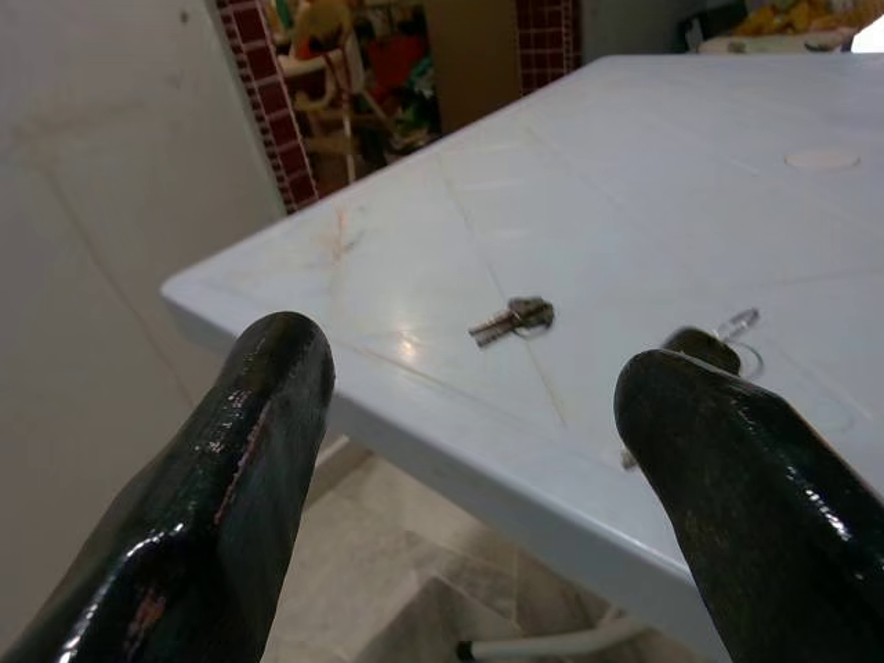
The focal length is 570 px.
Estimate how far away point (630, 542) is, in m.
0.206
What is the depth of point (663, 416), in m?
0.091
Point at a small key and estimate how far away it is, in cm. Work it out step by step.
Pixel: (526, 311)
Endpoints: (468, 330), (553, 306)
Size in the image = √((553 - 468)² + (330 - 306)²) = 88 px
Actual size ≈ 5.2 cm
Depth = focal length · actual size / size in the image = 570 · 5.2 / 88 = 33.7 cm
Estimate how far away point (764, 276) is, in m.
0.329
